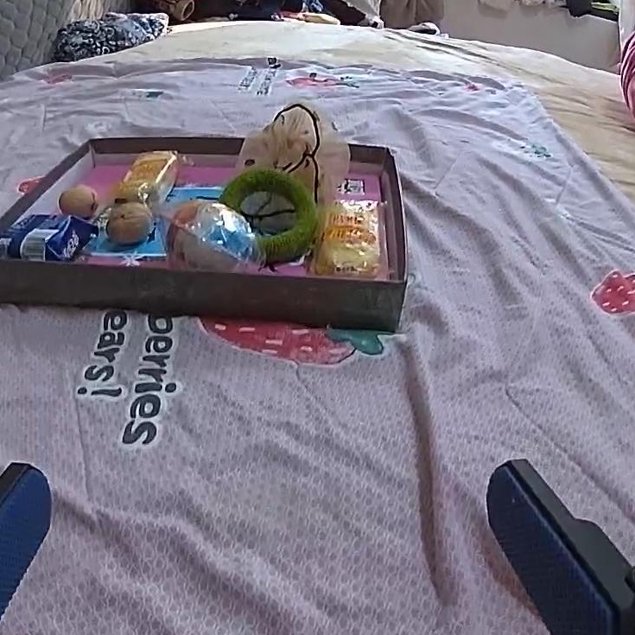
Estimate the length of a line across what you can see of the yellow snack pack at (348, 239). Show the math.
True size ≈ 4.0 cm
Opposite edges: (318, 239), (379, 239)
Size in the image = 379 - 318 = 61 px
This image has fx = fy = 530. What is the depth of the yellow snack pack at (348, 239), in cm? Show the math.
Depth = focal length · true size / size in the image = 530 · 4.0 / 61 = 34.8 cm
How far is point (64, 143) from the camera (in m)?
0.570
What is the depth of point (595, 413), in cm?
24.0
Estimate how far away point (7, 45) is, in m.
0.987
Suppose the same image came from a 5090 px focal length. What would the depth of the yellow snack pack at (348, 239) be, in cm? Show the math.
Depth = focal length · true size / size in the image = 5090 · 4.0 / 61 = 333.8 cm
